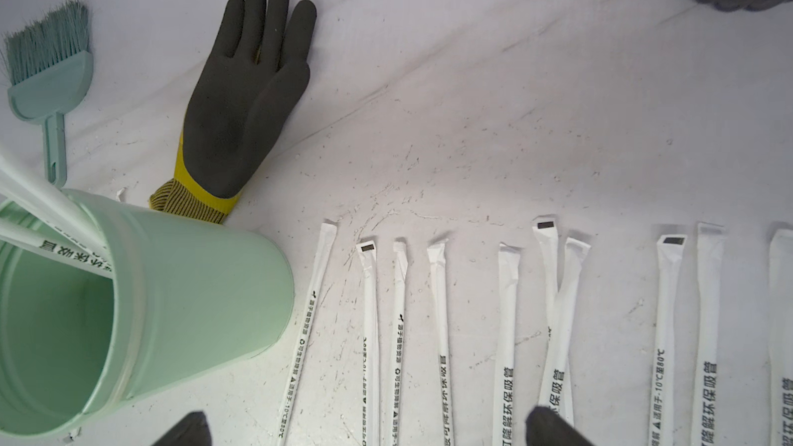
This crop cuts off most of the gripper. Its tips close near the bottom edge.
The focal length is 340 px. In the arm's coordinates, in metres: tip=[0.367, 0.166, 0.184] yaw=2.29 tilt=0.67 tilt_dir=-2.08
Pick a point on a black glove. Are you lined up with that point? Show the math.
Black glove: at (256, 74)
Spot straight below the gripper: (423, 347)
Offset right in the image: about -0.138 m
Offset up in the image: about 0.211 m
Image right, in the arm's axes = (cos(yaw), sin(yaw)) = (cos(2.29), sin(2.29)) = (-0.659, 0.752)
Image up, in the arm's axes = (-sin(yaw), cos(yaw)) = (-0.752, -0.659)
Move = offset right * image right + offset up * image up = -0.138 * (-0.659, 0.752) + 0.211 * (-0.752, -0.659) = (-0.068, -0.243) m
New position = tip + move = (0.367, 0.166) + (-0.068, -0.243) = (0.299, -0.077) m
Distance to move = sqrt((-0.068)^2 + (-0.243)^2) = 0.252 m
Lined up (within 0.02 m)? 0.252 >= 0.02, so no
